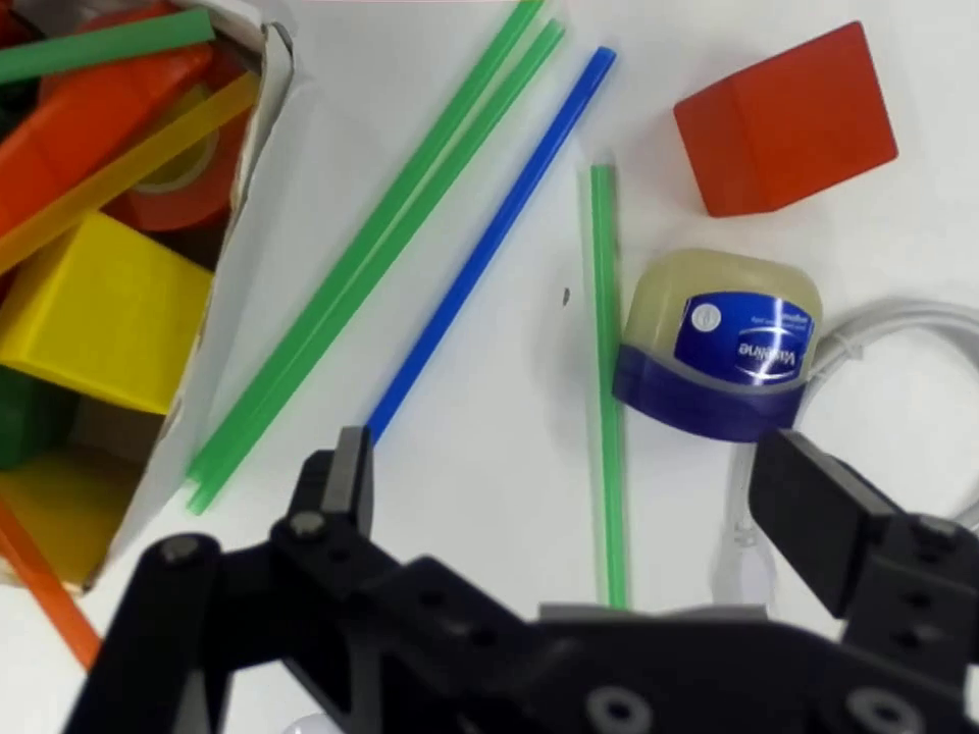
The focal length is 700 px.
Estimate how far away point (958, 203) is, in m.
0.297
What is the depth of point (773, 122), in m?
0.239
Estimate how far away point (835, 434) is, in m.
0.313
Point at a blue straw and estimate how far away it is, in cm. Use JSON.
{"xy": [483, 256], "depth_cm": 29.1}
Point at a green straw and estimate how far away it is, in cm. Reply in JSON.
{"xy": [606, 460], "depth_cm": 31.0}
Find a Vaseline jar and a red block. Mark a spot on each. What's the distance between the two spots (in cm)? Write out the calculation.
Vaseline jar: at (723, 348), depth ≈ 26.0 cm
Red block: at (800, 122), depth ≈ 24.0 cm
Offset across the image ≈ 7.9 cm
Depth offset = 26.0 - 24.0 = 2.0 cm
Distance = sqrt(offset across the image^2 + depth offset^2) = sqrt(7.9^2 + 2.0^2) = 8.1 cm
